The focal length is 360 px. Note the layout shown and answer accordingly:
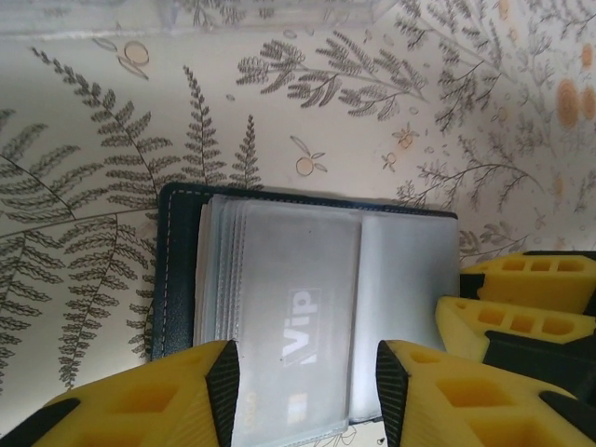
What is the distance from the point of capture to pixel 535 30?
0.832 ft

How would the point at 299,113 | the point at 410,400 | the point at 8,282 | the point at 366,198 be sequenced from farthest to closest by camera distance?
the point at 366,198, the point at 299,113, the point at 8,282, the point at 410,400

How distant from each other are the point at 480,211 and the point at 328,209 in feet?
0.413

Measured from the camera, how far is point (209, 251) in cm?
12.6

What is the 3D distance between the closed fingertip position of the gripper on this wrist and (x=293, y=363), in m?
0.051

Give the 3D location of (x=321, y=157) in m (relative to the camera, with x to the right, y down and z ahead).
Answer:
(0.009, -0.029, 0.159)

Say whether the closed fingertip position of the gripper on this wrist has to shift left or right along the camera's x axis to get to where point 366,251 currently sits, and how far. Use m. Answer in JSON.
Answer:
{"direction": "right", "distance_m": 0.027}

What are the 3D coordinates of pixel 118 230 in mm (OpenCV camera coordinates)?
(-59, 2, 117)

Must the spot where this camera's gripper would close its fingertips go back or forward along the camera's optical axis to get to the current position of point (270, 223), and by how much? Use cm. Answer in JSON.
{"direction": "forward", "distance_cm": 4.1}

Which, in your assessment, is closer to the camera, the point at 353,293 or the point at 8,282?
the point at 8,282

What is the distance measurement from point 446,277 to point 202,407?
0.155 meters

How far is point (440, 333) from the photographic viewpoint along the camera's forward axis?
0.614ft

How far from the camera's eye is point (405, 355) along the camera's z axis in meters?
0.079

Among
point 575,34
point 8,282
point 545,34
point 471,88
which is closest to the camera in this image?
point 8,282

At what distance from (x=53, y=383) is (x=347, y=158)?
137 mm

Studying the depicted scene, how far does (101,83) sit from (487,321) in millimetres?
175

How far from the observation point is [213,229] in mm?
126

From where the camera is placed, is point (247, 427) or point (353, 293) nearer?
point (247, 427)

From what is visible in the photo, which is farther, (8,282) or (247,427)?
(247,427)

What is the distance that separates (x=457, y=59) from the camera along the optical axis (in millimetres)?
208

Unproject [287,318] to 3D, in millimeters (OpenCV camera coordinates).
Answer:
(-5, 36, 139)

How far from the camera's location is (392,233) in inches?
6.64

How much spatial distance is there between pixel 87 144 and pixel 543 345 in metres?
0.170

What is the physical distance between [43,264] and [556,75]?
34.2 centimetres

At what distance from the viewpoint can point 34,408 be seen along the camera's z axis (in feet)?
0.349

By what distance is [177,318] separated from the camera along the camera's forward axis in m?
0.125

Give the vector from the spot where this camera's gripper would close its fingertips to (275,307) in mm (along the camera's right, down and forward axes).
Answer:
(-11, -3, 42)
